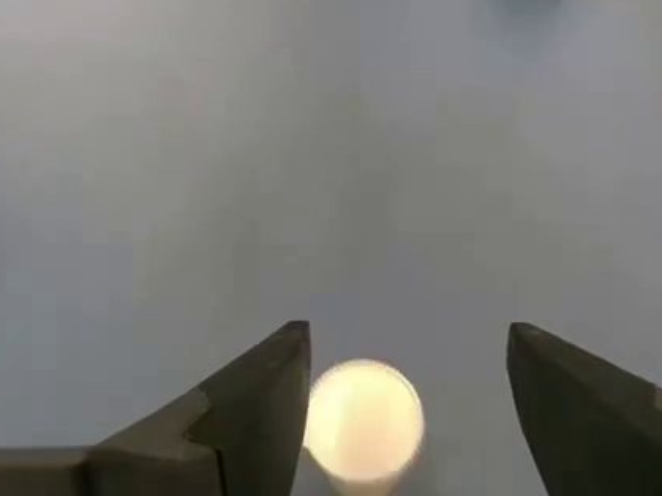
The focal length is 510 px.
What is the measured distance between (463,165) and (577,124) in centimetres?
6.6

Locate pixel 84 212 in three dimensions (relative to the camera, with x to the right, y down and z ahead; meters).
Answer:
(-0.102, -0.015, 0.219)

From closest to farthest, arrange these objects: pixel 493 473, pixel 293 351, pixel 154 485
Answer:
1. pixel 154 485
2. pixel 293 351
3. pixel 493 473

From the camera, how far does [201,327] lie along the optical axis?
0.186m

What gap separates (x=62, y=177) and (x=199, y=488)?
0.213 metres

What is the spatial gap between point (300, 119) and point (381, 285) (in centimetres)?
9.8

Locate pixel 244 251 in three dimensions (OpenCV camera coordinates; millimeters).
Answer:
(-34, 2, 205)

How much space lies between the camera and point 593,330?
0.182 metres

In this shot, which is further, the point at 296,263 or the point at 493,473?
the point at 296,263

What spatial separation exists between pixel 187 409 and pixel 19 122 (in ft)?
0.774

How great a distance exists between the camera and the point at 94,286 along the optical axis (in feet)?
0.649

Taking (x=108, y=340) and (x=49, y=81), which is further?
(x=49, y=81)

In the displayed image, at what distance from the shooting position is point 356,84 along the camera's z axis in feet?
0.853

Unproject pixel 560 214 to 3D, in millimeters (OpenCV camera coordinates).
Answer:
(98, -15, 212)

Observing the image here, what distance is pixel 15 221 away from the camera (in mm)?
217

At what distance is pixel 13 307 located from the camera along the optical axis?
0.637 feet

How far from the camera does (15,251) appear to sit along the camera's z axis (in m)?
0.208

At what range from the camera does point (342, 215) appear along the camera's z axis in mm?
215

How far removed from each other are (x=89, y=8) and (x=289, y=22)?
11.5cm

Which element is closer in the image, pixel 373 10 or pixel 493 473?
pixel 493 473

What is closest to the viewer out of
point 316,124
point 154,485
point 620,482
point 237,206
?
point 154,485

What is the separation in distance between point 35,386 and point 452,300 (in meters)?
0.148

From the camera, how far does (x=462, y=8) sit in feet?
0.967
